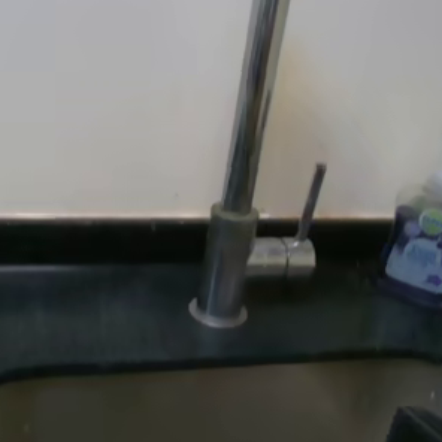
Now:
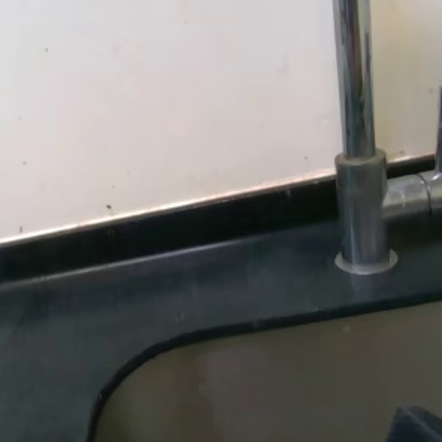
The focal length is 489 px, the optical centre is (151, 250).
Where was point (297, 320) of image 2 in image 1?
[148, 368]
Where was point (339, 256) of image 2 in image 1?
[194, 303]
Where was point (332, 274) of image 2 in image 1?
[184, 321]
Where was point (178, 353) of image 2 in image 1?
[12, 391]
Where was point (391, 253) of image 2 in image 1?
[243, 309]
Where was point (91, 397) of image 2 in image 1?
out of view
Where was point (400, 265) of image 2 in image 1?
[249, 322]
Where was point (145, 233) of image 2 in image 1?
out of view
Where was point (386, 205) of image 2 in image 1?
[250, 263]
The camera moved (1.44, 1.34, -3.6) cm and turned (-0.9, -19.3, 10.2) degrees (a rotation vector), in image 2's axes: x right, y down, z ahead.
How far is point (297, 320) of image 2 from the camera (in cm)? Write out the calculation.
Same point in image 1: (148, 368)
Lens distortion: small
Corrected for the turn = (148, 368) rotated by (0.9, 19.3, -10.2) degrees = (340, 350)
Shift in x = 340 − 297 = 43 px
Pixels from centre = 340 − 151 = 189 px
Depth = (focal length × move right − pixels from centre × move ahead) / shift = (489 × 1.44 − 189 × (-3.6)) / 43 = (704.16 − (-680.4)) / 43 = 1384.56 / 43 = 32.2 cm
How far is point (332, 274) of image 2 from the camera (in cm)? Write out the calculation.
Same point in image 1: (184, 321)
Lens distortion: small
Corrected for the turn = (184, 321) rotated by (0.9, 19.3, -10.2) degrees = (372, 296)
Shift in x = 372 − 332 = 40 px
Pixels from centre = 372 − 151 = 221 px
Depth = (focal length × move right − pixels from centre × move ahead) / shift = (489 × 1.44 − 221 × (-3.6)) / 40 = (704.16 − (-795.6)) / 40 = 1499.76 / 40 = 37.5 cm
